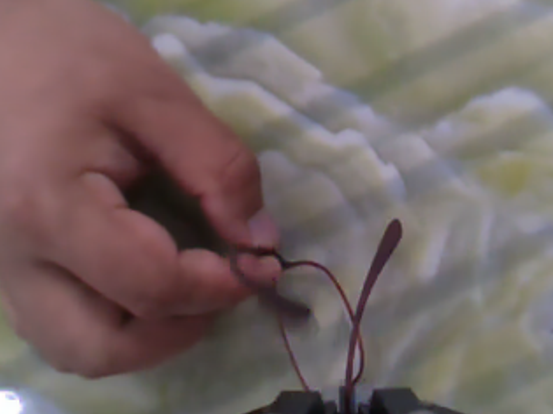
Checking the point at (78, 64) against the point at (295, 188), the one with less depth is the point at (78, 64).
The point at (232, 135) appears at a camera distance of 0.258 m.
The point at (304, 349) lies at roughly 0.297 m from the camera.
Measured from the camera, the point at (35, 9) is 0.250 m away.
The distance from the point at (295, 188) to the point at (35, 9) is 0.109 m.
